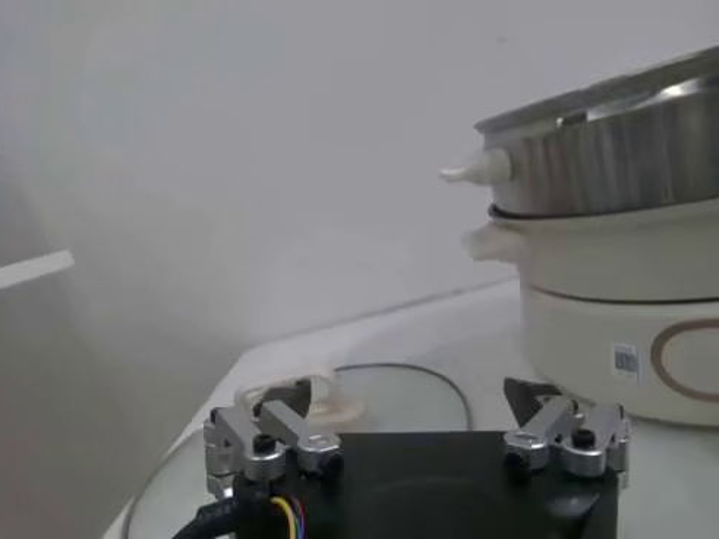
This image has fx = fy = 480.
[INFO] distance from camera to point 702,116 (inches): 9.1
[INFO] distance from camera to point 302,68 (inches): 25.6
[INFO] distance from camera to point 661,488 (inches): 10.2
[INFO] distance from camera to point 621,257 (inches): 10.9
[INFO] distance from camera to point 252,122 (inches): 26.4
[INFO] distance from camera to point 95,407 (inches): 31.1
